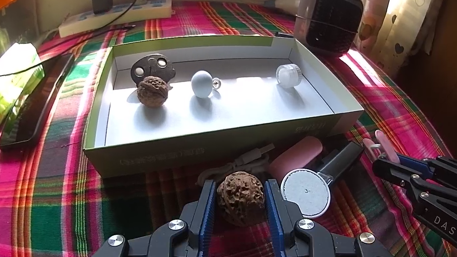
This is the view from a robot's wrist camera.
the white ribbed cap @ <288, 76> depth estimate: 216 millimetres
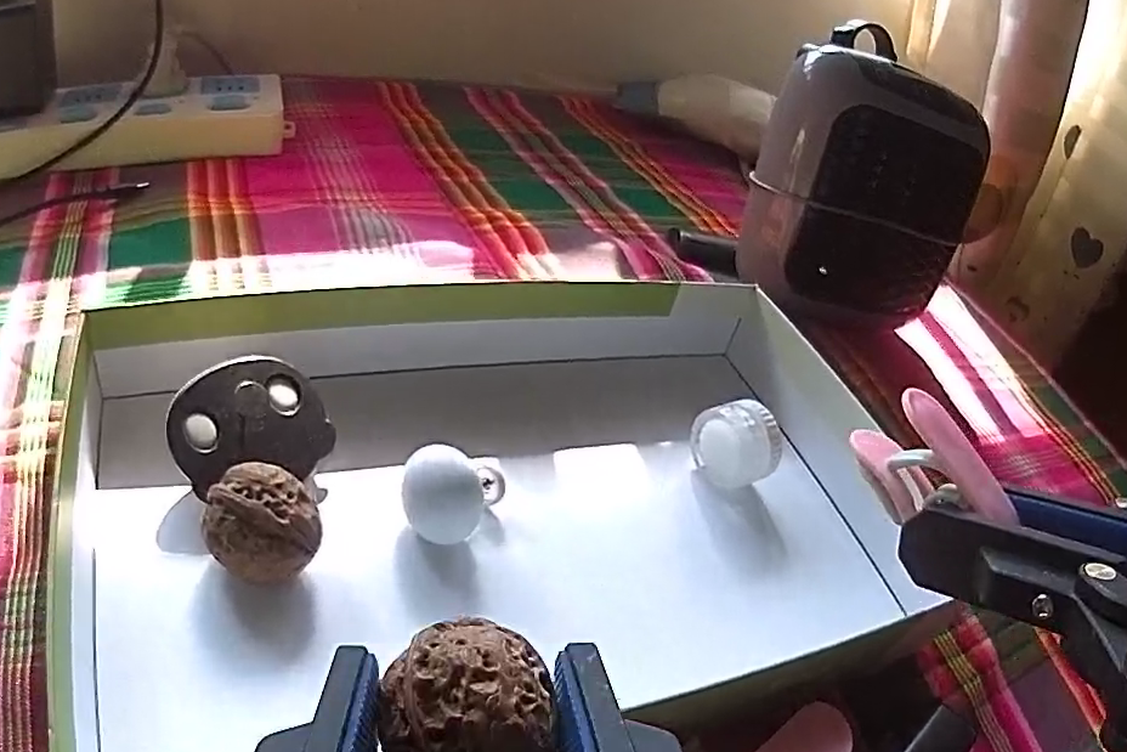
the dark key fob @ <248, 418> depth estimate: 197 millimetres
